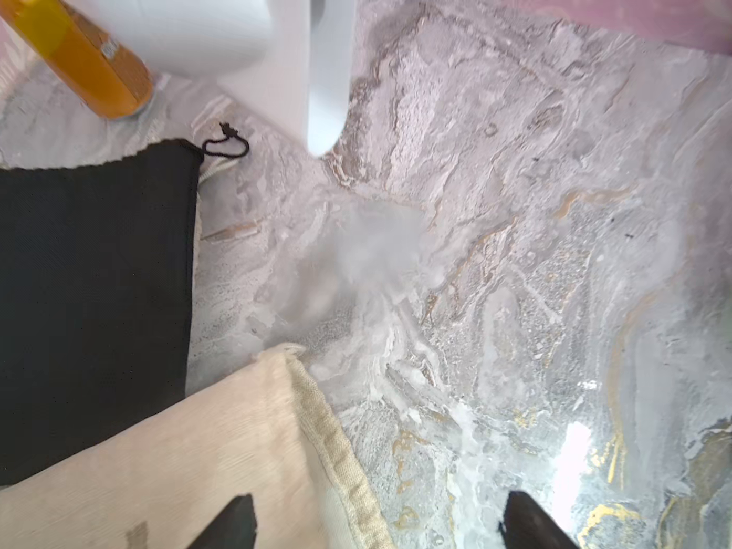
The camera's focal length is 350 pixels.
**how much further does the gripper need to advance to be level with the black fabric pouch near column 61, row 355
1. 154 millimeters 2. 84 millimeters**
1. 154 millimeters

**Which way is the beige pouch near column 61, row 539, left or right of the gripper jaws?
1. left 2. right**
1. left

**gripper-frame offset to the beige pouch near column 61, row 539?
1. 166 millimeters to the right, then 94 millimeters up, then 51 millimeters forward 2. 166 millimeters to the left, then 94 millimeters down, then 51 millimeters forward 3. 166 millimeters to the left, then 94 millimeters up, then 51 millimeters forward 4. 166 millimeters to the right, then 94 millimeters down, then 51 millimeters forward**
2. 166 millimeters to the left, then 94 millimeters down, then 51 millimeters forward

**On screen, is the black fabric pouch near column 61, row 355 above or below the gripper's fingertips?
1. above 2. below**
1. above

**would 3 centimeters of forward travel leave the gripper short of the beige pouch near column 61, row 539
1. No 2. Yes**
2. Yes

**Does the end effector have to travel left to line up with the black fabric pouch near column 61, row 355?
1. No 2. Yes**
2. Yes

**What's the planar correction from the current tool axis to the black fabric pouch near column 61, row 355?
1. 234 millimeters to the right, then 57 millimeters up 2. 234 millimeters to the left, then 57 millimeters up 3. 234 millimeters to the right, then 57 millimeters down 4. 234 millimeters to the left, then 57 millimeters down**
4. 234 millimeters to the left, then 57 millimeters down

